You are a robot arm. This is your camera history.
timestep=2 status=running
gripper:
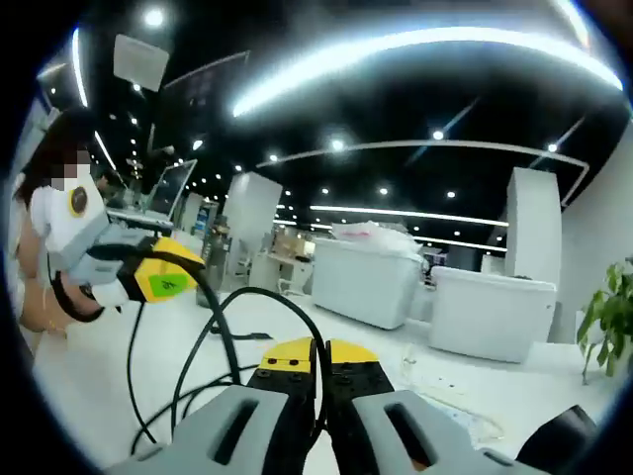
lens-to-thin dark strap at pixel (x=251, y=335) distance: 0.40 metres
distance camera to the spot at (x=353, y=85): 2.10 metres
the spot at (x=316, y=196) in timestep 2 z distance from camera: 5.69 metres
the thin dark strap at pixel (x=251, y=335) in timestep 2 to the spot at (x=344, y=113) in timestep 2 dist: 3.07 metres
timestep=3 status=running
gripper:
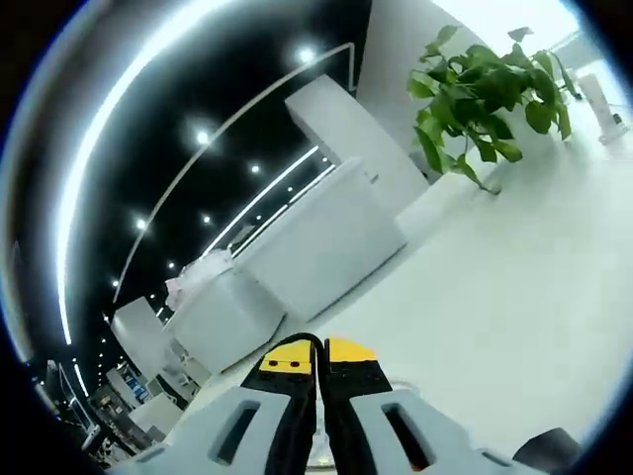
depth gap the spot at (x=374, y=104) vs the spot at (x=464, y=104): 3.17 metres
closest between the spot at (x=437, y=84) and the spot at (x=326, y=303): the spot at (x=437, y=84)
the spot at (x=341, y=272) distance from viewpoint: 0.49 metres
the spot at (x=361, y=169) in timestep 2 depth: 4.19 metres
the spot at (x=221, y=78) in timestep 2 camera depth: 0.55 metres
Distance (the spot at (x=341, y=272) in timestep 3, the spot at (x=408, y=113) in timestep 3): 3.33 metres
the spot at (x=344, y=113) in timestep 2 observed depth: 2.66 metres
